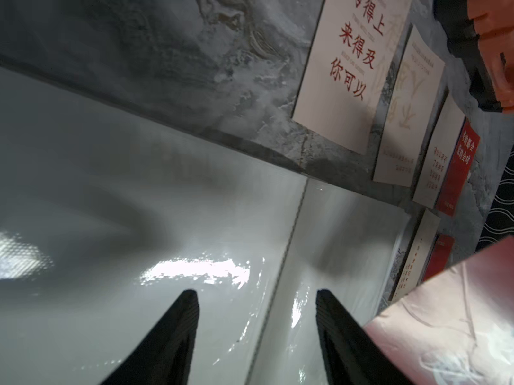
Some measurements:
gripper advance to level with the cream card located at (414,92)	19 centimetres
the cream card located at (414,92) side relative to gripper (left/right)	right
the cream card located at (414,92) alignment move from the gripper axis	right by 17 centimetres and up by 6 centimetres
